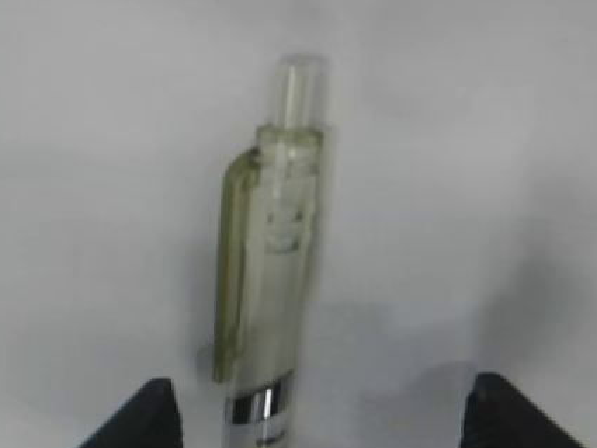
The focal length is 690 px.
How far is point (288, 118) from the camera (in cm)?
10.9
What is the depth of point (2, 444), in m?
0.143
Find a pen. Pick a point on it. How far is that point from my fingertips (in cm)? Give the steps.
Where the fingertips would meet: at (316, 396), depth ≈ 12.1 cm
Pen: at (266, 364), depth ≈ 12.0 cm
Forward = object depth − fingertip depth = 12.0 − 12.1 = -0.1 cm
Right of the fingertips ≈ -0.9 cm
Down from the fingertips ≈ -0.6 cm
Total distance = √(forward² + right² + down²) = √((-0.1)² + (-0.9)² + (-0.6)²) = 1.1 cm
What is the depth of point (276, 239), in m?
0.111
